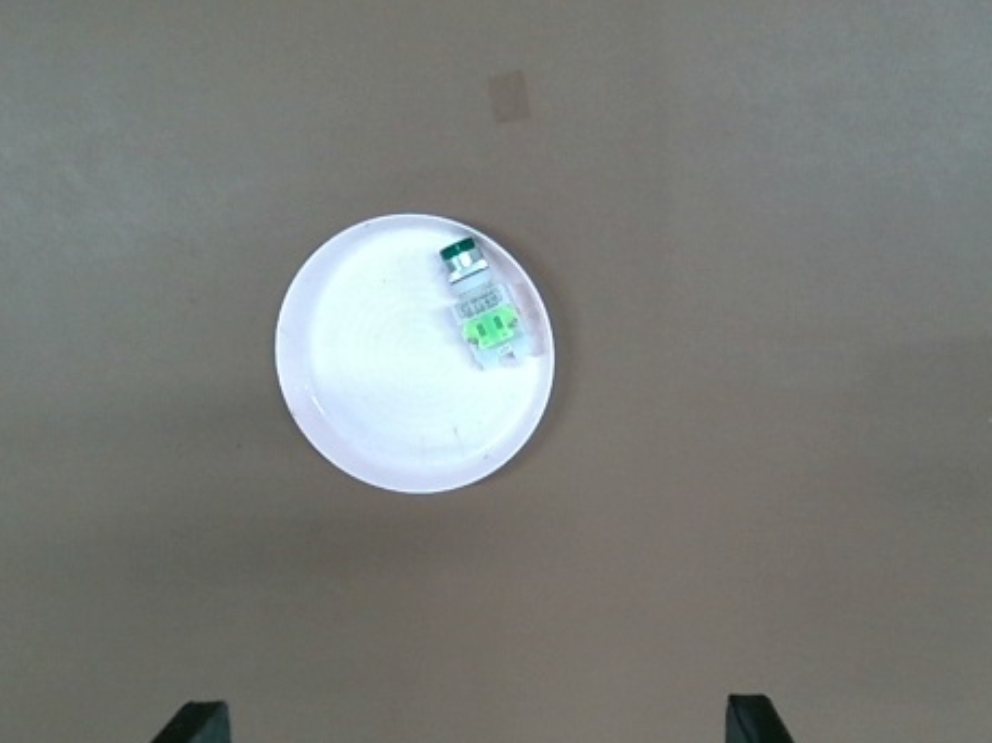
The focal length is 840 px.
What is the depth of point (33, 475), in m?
0.60
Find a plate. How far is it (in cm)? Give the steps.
Position in the image: (369, 390)
Edge pixels: (276, 354), (555, 354)
Apparent size = 555 - 276 = 279 px
True size ≈ 18.6 cm
Distance = focal length × true size / apparent size = 840 × 18.6 / 279 = 56.0 cm
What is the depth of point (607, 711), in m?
0.61
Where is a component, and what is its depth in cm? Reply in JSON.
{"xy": [479, 317], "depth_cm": 53.0}
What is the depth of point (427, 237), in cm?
54.6
